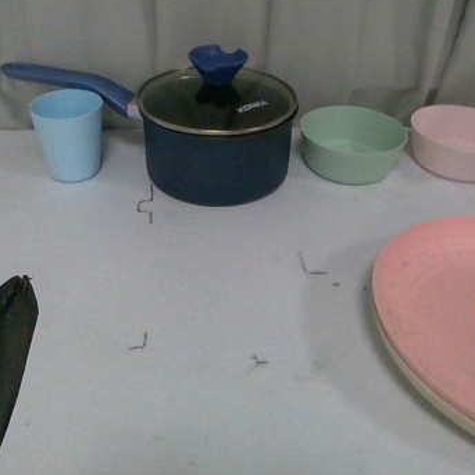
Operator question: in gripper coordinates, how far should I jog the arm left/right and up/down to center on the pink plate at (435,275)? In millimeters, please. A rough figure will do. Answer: right: 193, down: 246
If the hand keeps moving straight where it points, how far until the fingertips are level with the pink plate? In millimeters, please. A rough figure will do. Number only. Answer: 280
